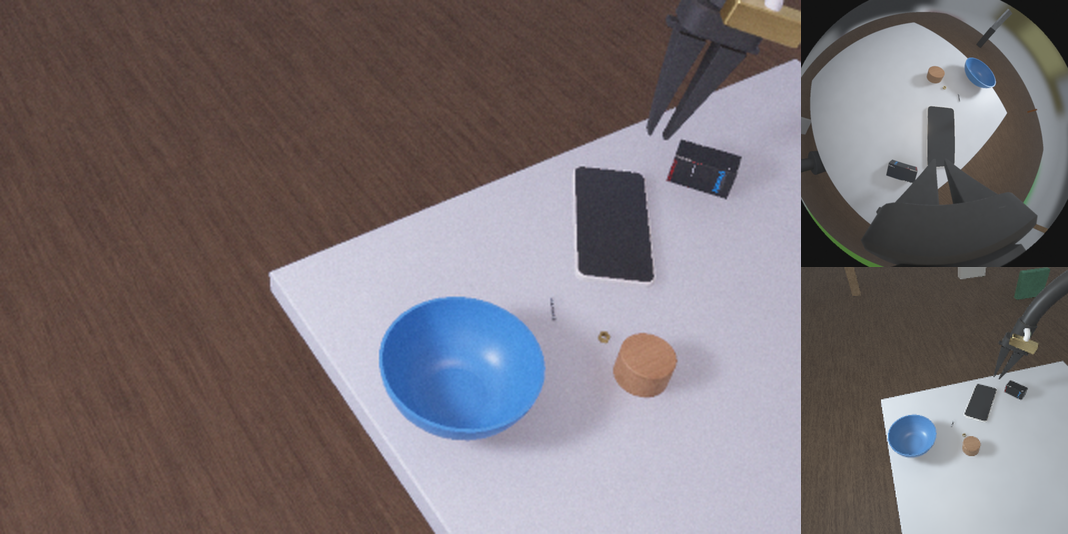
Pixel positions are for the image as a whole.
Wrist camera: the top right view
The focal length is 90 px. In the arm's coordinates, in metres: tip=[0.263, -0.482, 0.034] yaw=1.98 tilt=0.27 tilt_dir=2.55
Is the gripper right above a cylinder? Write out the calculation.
Cylinder: at (935, 74)
Where the gripper would land: (930, 155)
Offset right in the picture ≈ 0.008 m
Offset up in the picture ≈ 0.215 m
Picture right, in the arm's axes = (cos(yaw), sin(yaw)) = (cos(1.98), sin(1.98)) = (-0.398, 0.917)
Picture up, in the arm's axes = (-sin(yaw), cos(yaw)) = (-0.917, -0.398)
Move = offset right × picture right + offset up × picture up = 0.008 × (-0.398, 0.917) + 0.215 × (-0.917, -0.398) = (-0.200, -0.078) m
Target = tip + move = (0.263, -0.482) + (-0.200, -0.078) = (0.063, -0.560) m
Distance to move = √((-0.200)² + (-0.078)²) = 0.215 m
Lined up (within 0.02 m)? 0.215 ≥ 0.02, so no
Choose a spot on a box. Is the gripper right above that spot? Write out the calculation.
Box: at (901, 171)
Where the gripper would land: (930, 155)
Offset right in the picture ≈ -0.068 m
Offset up in the picture ≈ -0.031 m
Picture right, in the arm's axes = (cos(yaw), sin(yaw)) = (cos(1.98), sin(1.98)) = (-0.398, 0.917)
Picture up, in the arm's axes = (-sin(yaw), cos(yaw)) = (-0.917, -0.398)
Move = offset right × picture right + offset up × picture up = -0.068 × (-0.398, 0.917) + (-0.031) × (-0.917, -0.398) = (0.055, -0.050) m
Target = tip + move = (0.263, -0.482) + (0.055, -0.050) = (0.318, -0.532) m
Distance to move = √(0.055² + (-0.050)²) = 0.074 m
Lined up (within 0.02 m)? 0.074 ≥ 0.02, so no
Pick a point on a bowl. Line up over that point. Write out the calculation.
Bowl: at (979, 73)
Where the gripper would land: (930, 155)
Offset right in the picture ≈ 0.200 m
Offset up in the picture ≈ 0.302 m
Picture right, in the arm's axes = (cos(yaw), sin(yaw)) = (cos(1.98), sin(1.98)) = (-0.398, 0.917)
Picture up, in the arm's axes = (-sin(yaw), cos(yaw)) = (-0.917, -0.398)
Move = offset right × picture right + offset up × picture up = 0.200 × (-0.398, 0.917) + 0.302 × (-0.917, -0.398) = (-0.357, 0.063) m
Target = tip + move = (0.263, -0.482) + (-0.357, 0.063) = (-0.094, -0.419) m
Distance to move = √((-0.357)² + 0.063²) = 0.363 m
Lined up to begin with (within 0.02 m)? 0.363 ≥ 0.02, so no
